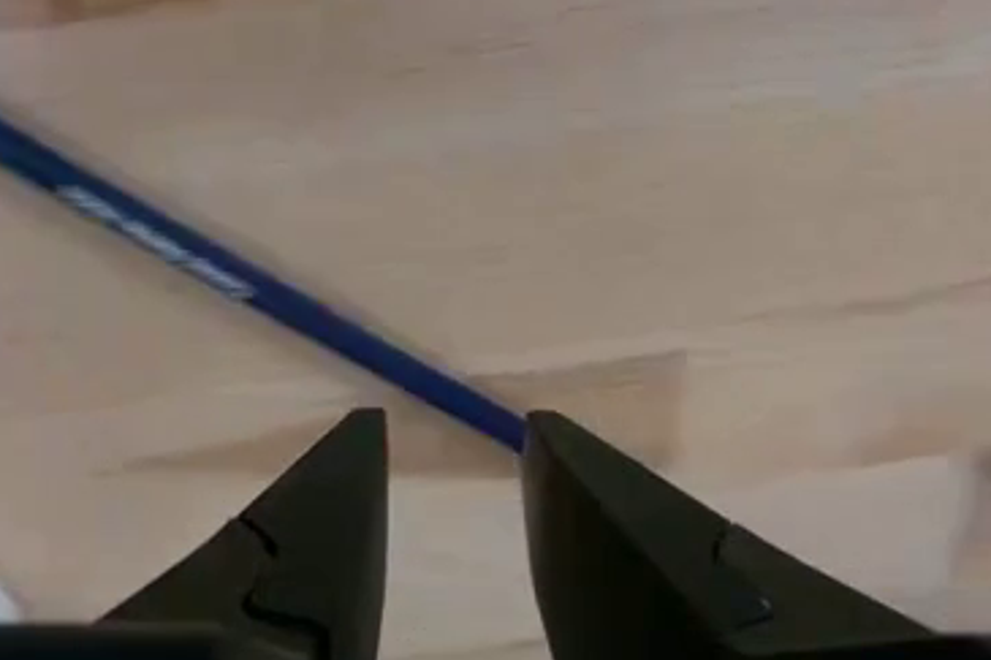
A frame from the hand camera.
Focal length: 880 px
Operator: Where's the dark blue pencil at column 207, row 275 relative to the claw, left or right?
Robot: left
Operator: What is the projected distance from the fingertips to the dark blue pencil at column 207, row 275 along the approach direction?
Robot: roughly 2 inches
